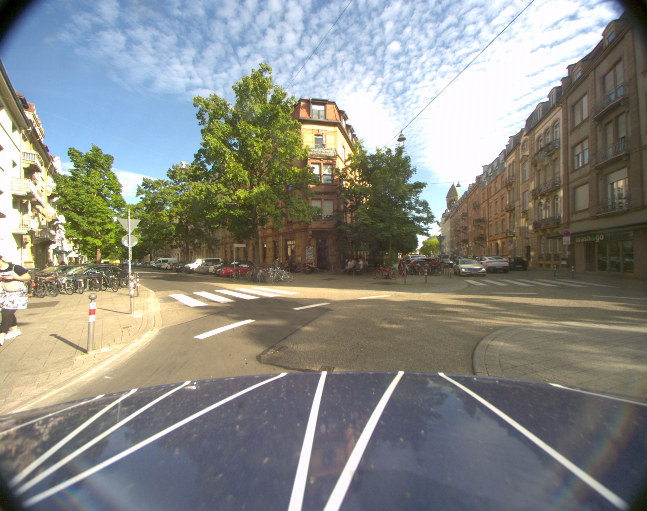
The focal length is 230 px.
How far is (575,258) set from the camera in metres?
18.9

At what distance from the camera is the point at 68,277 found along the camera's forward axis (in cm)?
1073

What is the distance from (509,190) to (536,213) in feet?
28.8

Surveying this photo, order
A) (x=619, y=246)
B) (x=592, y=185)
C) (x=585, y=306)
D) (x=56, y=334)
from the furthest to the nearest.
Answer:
(x=592, y=185) > (x=619, y=246) > (x=585, y=306) > (x=56, y=334)

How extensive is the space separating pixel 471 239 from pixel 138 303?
61.7 metres

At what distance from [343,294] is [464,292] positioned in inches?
222

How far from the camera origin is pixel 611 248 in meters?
16.1

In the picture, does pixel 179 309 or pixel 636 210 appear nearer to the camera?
pixel 179 309

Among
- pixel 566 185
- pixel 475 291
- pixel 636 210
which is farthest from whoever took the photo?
pixel 566 185

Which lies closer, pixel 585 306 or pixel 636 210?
pixel 585 306

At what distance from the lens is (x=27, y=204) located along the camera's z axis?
21059 millimetres

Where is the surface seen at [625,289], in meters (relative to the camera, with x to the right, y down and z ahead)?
(13.39, 1.41, 10.12)

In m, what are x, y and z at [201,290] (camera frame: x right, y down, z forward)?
(-6.86, 1.82, 12.61)

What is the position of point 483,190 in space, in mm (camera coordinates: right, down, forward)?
(30412, -12908, 43533)

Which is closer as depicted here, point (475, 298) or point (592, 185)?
point (475, 298)

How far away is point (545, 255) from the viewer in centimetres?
2369

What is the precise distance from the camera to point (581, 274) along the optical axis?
660 inches

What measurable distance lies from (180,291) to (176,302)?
388cm

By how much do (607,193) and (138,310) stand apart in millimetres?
28464

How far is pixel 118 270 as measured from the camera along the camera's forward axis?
47.3ft

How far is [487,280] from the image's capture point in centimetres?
1528

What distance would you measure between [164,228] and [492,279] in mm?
36890

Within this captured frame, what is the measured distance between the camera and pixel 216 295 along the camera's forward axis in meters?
10.8
